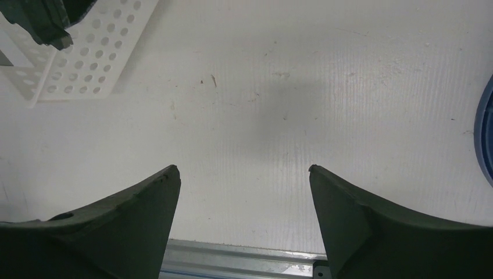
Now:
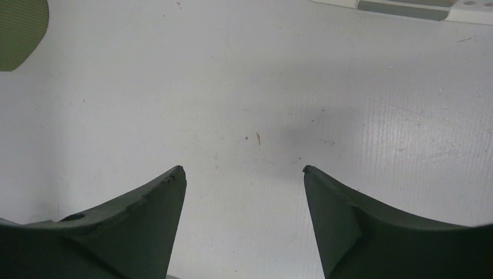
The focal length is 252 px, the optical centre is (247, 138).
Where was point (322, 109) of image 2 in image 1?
[275, 41]
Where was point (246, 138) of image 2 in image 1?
[201, 81]
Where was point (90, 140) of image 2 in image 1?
[28, 108]
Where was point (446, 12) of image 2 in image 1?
out of view
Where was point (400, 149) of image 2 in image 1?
[351, 73]
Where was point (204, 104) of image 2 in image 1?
[152, 51]
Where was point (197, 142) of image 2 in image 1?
[150, 94]
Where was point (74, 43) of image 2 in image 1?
out of view
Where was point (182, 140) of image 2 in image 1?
[134, 94]
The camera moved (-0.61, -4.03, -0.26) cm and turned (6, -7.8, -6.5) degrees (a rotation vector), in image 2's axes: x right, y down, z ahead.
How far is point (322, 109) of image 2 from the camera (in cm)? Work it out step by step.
In image 1: (275, 41)
Lens distortion: small
Without the rotation = (275, 41) rotated by (-6, 7.8, 6.5) degrees = (318, 74)
Parallax in y = 74 - 109 = -35 px
Pixels from centre = 74 - 138 = -64 px
Depth = (focal length × move down - pixels from centre × move ahead) / parallax = (252 × (-4.03) - (-64) × (-0.26)) / (-35) = (-1015.56 - 16.64) / (-35) = -1032.2 / (-35) = 29.5 cm
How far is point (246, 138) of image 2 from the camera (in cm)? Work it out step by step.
In image 1: (201, 81)
Lens distortion: small
Without the rotation = (201, 81) rotated by (-6, 7.8, 6.5) degrees = (241, 106)
Parallax in y = 106 - 138 = -32 px
Pixels from centre = 106 - 138 = -32 px
Depth = (focal length × move down - pixels from centre × move ahead) / parallax = (252 × (-4.03) - (-32) × (-0.26)) / (-32) = (-1015.56 - 8.32) / (-32) = -1023.88 / (-32) = 32.0 cm
